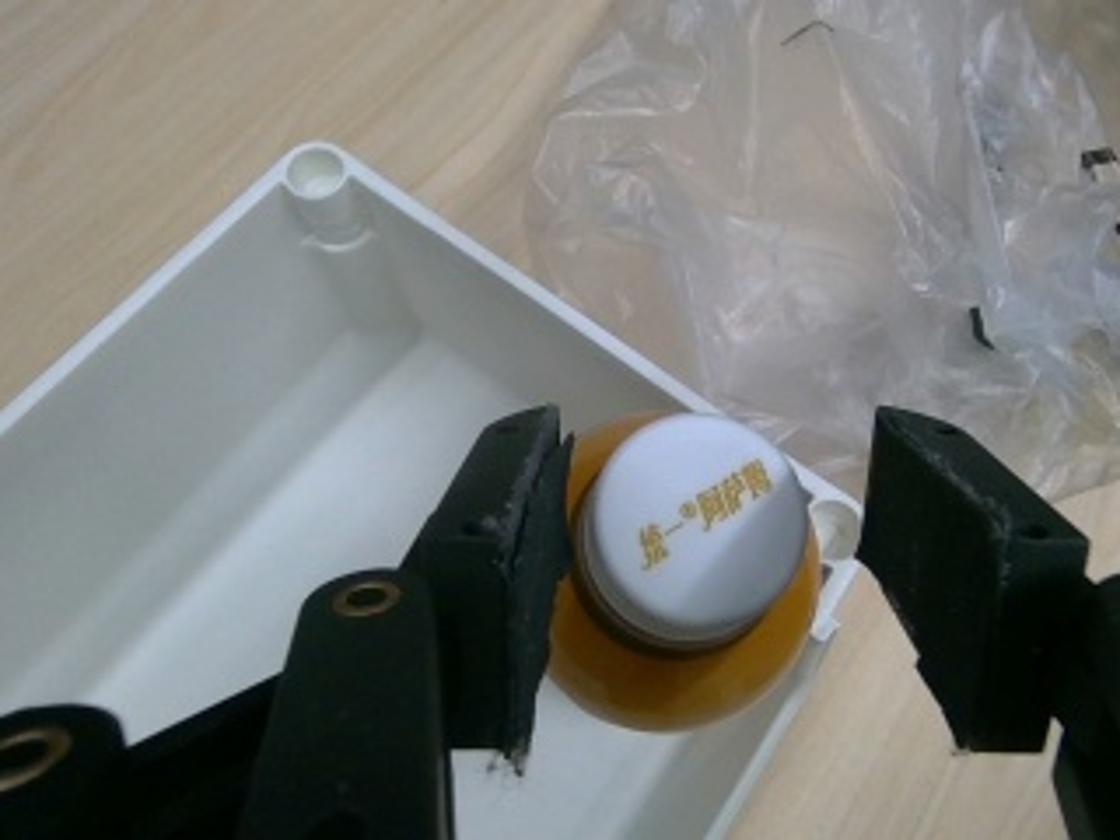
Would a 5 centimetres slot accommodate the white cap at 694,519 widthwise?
yes
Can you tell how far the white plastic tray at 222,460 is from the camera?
Looks like 25.4 centimetres.
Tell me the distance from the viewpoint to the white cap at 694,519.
It's 9.1 centimetres away.
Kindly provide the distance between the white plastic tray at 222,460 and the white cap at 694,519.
approx 22.1 centimetres
